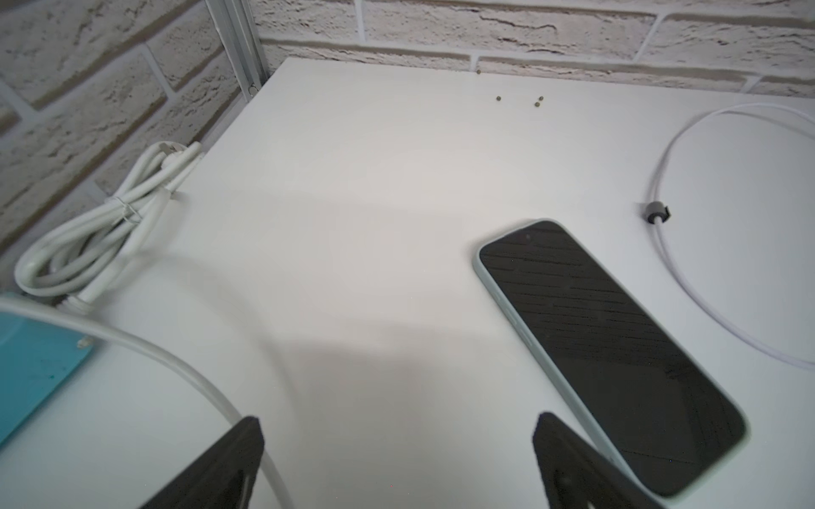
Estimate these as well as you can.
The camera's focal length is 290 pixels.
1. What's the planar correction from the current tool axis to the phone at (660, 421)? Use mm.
right: 124; down: 38
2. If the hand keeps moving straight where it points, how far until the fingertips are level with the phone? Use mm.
27
